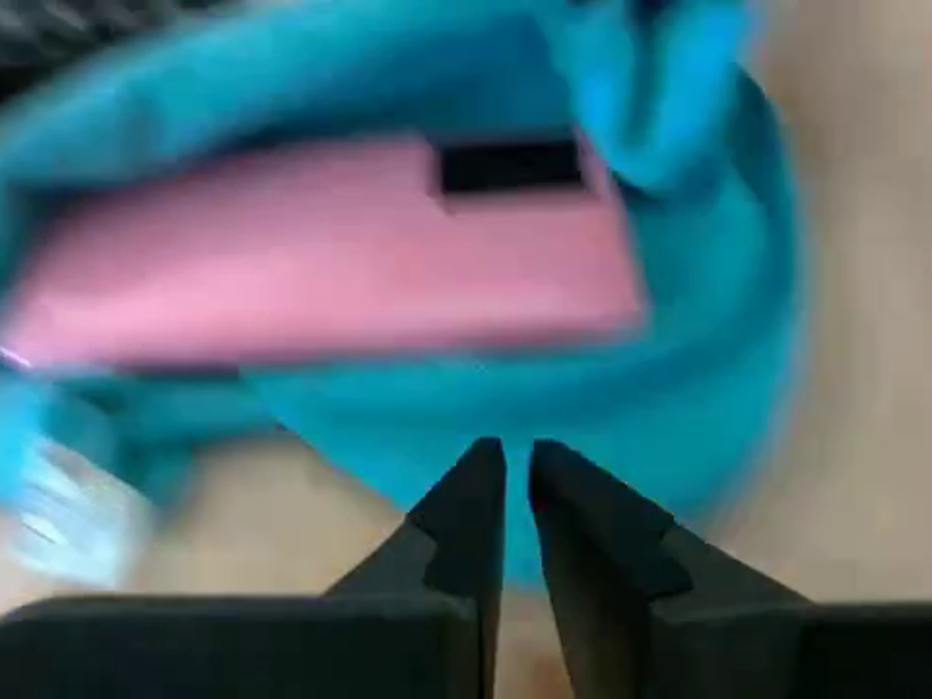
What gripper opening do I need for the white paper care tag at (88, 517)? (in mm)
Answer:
30
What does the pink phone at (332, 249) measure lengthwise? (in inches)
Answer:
6
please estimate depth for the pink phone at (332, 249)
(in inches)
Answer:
6
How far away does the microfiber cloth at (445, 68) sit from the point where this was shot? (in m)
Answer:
0.17
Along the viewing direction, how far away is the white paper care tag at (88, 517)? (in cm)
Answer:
15
